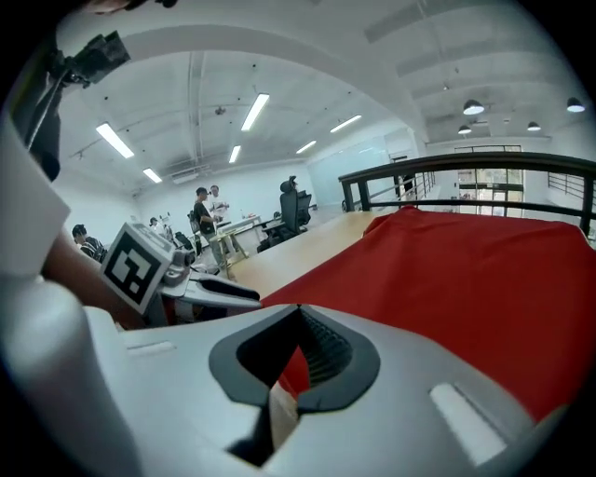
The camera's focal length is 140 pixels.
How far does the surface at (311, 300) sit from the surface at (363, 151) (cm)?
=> Just about 613.0 cm.
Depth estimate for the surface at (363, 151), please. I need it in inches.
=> 185.6 in.
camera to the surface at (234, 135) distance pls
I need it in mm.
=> Maybe 3999 mm.
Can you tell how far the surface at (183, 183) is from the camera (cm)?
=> About 451.4 cm from the camera.
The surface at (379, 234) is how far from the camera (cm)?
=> Its depth is about 43.6 cm.
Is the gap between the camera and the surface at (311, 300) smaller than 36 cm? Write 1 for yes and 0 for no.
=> 1
